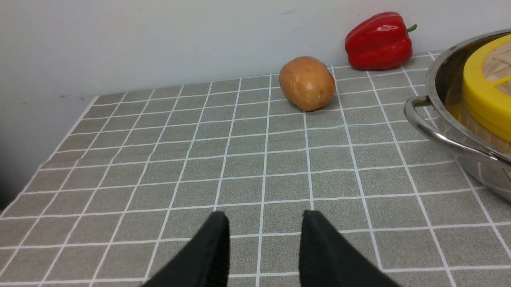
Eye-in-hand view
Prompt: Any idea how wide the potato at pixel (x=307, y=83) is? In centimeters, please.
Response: I'd say 6 centimetres.

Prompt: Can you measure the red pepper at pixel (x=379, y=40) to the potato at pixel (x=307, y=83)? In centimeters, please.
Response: Straight line: 14 centimetres.

